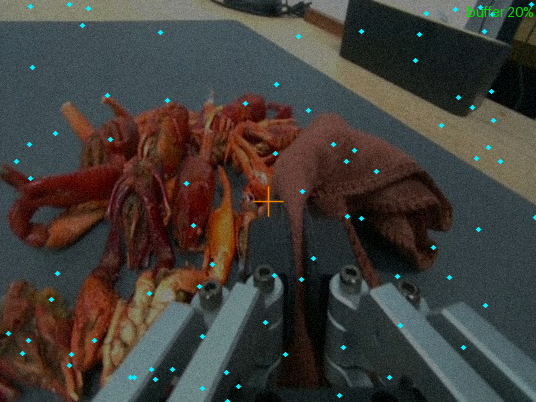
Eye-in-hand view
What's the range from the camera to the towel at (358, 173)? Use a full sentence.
Looking through the camera, the towel at (358, 173) is about 14.0 centimeters away.
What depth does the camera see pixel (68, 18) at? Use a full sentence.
The estimated depth of pixel (68, 18) from the camera is 41.9 centimeters.
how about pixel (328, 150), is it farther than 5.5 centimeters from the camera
yes
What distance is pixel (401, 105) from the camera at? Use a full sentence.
The distance from the camera to pixel (401, 105) is 39.3 centimeters.
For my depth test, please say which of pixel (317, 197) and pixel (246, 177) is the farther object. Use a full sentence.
Of pixel (317, 197) and pixel (246, 177), the one sitting further away is pixel (246, 177).
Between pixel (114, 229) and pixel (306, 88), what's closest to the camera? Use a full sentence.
Measured from the camera, the closer of pixel (114, 229) and pixel (306, 88) is pixel (114, 229).
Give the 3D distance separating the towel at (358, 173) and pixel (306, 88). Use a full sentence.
The direct distance between the towel at (358, 173) and pixel (306, 88) works out to 25.3 centimeters.
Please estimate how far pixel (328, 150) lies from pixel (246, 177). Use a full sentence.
Pixel (328, 150) and pixel (246, 177) sit about 8.7 centimeters from each other.
